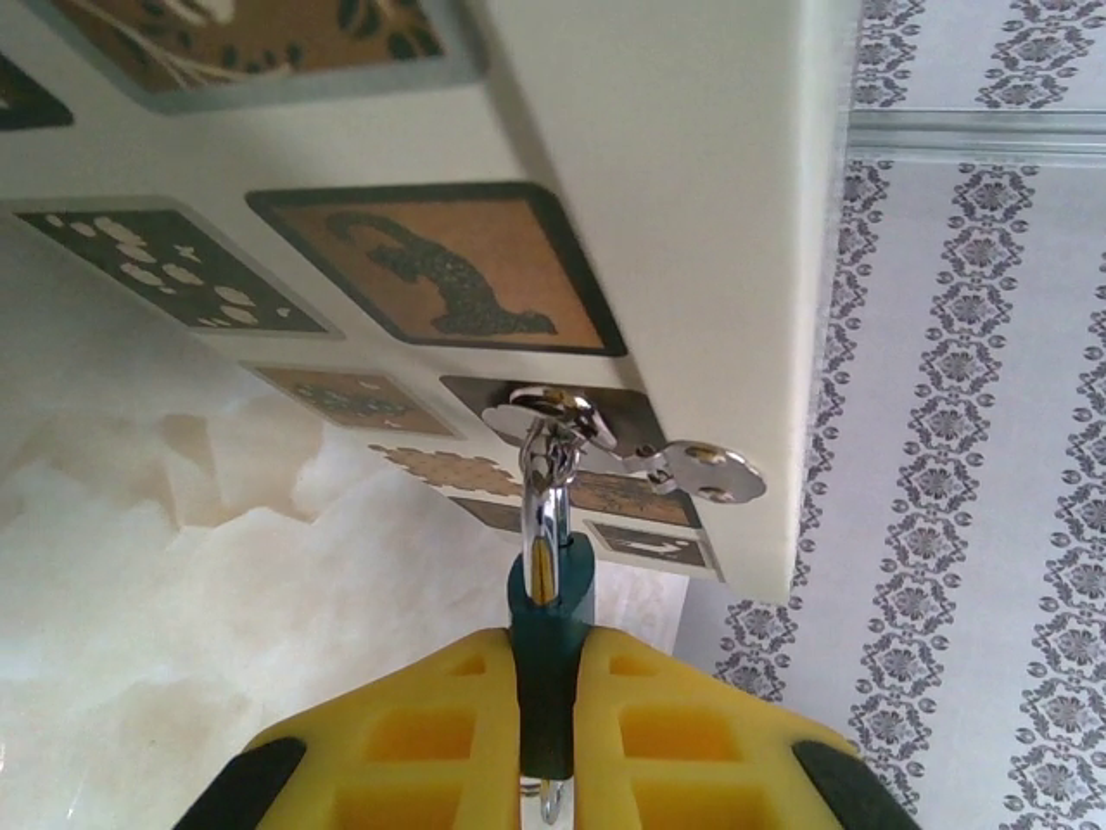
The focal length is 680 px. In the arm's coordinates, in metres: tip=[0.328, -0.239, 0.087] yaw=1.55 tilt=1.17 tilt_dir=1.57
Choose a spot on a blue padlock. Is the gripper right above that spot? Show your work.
Blue padlock: at (550, 626)
Going straight down, the gripper lands at: (172, 546)
Gap right in the picture ≈ -0.006 m, ignoring height (the point only appears right of the landing spot because of the viewpoint)
Gap up in the picture ≈ 0.015 m, ignoring height (the point only appears below the landing spot because of the viewpoint)
Picture right, in the arm's axes = (cos(yaw), sin(yaw)) = (cos(1.55), sin(1.55)) = (0.021, 1.000)
Picture up, in the arm's axes = (-sin(yaw), cos(yaw)) = (-1.000, 0.021)
Move = gap right × picture right + gap up × picture up = -0.006 × (0.021, 1.000) + 0.015 × (-1.000, 0.021) = (-0.015, -0.006) m
Goal = tip + move = (0.328, -0.239) + (-0.015, -0.006) = (0.313, -0.245) m
Length of the move = √((-0.015)² + (-0.006)²) = 0.016 m
Lined up (within 0.02 m)? 0.016 < 0.02, so yes
